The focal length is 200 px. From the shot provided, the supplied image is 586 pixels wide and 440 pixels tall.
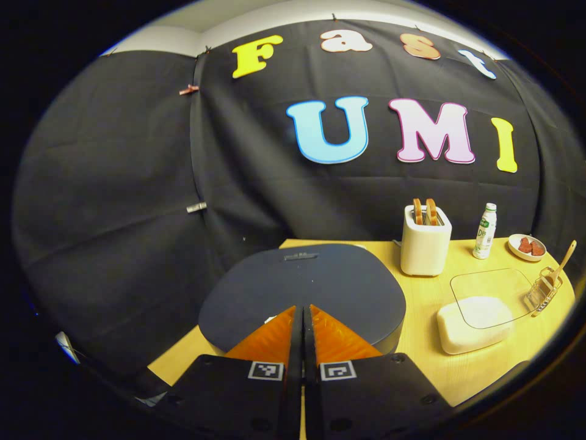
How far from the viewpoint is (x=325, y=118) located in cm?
67.2

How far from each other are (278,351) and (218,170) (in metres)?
0.933

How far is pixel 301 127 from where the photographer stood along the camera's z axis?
709 mm

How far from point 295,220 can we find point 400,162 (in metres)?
0.524

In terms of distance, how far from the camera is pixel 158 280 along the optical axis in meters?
0.641

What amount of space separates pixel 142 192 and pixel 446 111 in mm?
1267

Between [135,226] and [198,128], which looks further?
[198,128]

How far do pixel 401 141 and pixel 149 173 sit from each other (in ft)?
3.341

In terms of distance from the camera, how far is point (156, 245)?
0.661 metres

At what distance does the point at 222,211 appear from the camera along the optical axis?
0.935m

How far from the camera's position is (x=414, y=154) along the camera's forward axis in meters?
0.610

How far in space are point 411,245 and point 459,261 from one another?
238mm

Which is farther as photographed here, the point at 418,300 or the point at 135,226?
the point at 135,226

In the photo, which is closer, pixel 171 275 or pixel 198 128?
pixel 171 275

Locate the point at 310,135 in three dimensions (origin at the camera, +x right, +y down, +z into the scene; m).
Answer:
(0.067, -0.382, 0.714)

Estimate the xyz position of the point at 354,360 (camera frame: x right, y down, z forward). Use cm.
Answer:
(2.6, 6.9, 6.0)

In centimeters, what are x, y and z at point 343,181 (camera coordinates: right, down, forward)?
(19.8, -17.5, 74.1)

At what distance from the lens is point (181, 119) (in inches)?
28.67

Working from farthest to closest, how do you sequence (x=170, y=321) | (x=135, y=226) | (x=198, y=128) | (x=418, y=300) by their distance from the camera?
1. (x=198, y=128)
2. (x=170, y=321)
3. (x=135, y=226)
4. (x=418, y=300)

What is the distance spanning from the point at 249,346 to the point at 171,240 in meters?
0.823

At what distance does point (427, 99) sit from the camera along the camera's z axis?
1.613ft

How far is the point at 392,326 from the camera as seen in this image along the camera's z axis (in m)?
0.125

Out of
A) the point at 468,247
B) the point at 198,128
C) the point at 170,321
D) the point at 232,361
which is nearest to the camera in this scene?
the point at 232,361
